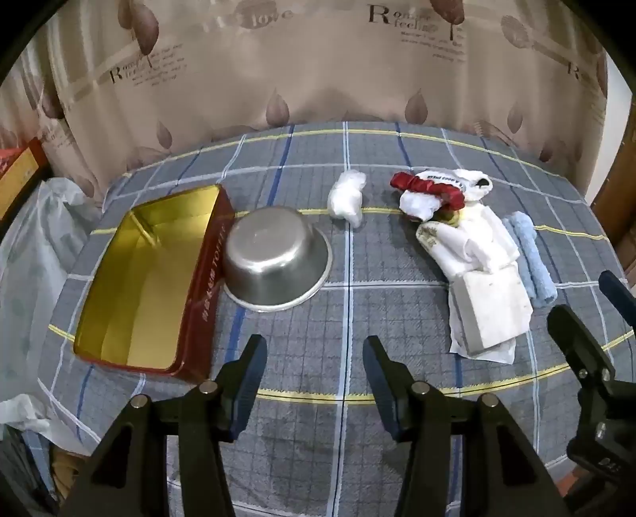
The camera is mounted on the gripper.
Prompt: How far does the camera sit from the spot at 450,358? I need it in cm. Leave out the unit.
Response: 18.5

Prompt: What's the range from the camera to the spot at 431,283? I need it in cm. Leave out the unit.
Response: 23.0

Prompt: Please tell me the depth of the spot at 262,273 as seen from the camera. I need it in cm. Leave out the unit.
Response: 21.8

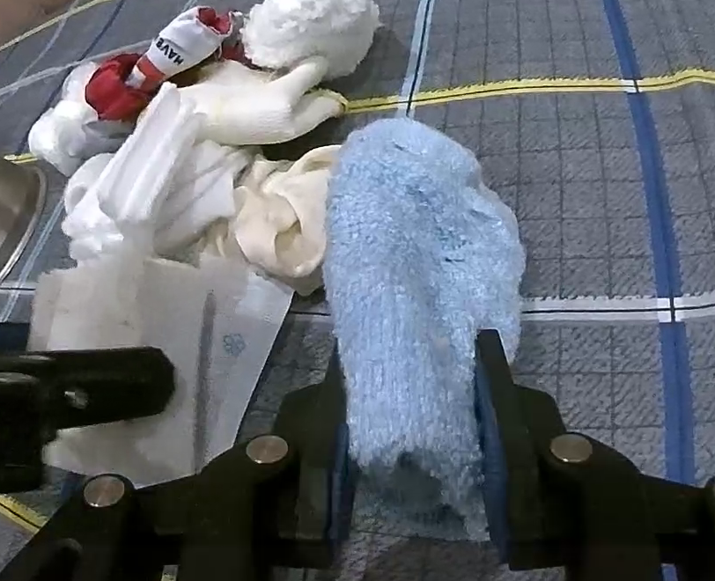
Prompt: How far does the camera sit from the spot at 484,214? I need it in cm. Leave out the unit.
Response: 13.1

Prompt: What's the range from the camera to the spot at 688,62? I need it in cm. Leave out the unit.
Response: 19.8

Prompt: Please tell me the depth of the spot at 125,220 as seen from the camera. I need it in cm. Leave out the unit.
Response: 15.8

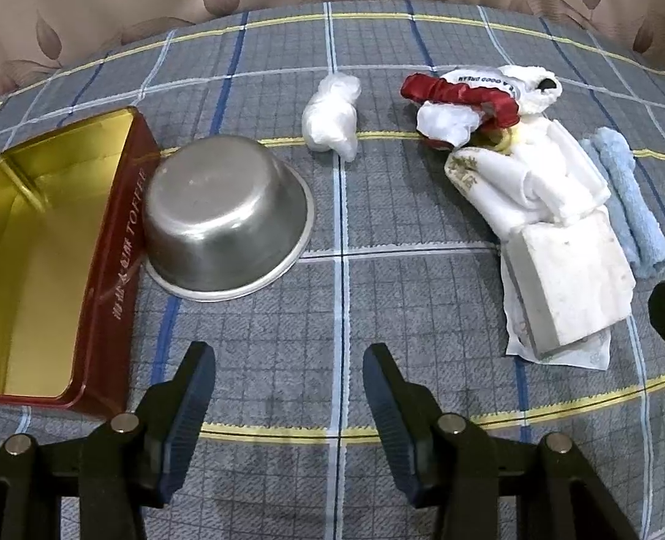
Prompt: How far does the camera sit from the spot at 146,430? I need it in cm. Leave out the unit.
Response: 7.2

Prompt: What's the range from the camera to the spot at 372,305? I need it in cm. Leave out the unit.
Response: 21.8

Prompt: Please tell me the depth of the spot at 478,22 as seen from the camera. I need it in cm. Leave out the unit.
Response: 38.1

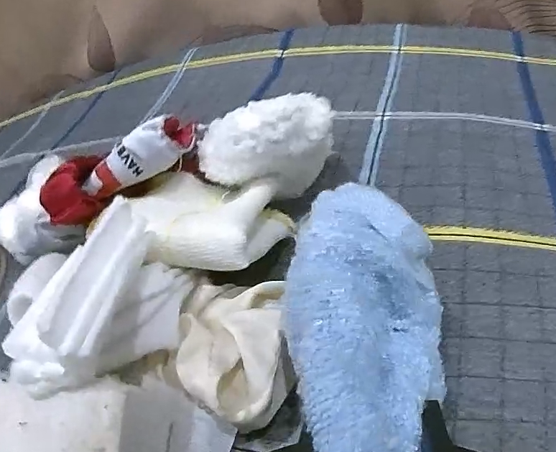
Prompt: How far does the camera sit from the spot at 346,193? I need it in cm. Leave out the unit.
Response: 14.7

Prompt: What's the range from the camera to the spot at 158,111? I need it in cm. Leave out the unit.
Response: 37.8

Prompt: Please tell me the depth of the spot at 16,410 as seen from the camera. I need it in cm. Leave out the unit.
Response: 12.3

